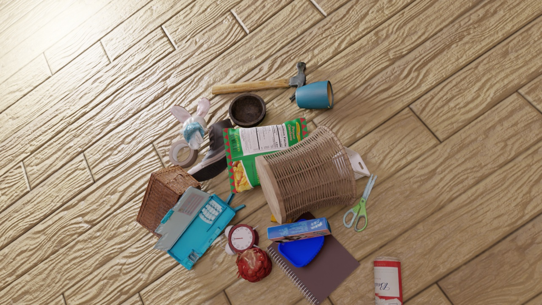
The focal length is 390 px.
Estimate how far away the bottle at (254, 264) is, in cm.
108.0
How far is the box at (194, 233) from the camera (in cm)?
114.8
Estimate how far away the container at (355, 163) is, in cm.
108.7
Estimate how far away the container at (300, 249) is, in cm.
106.4
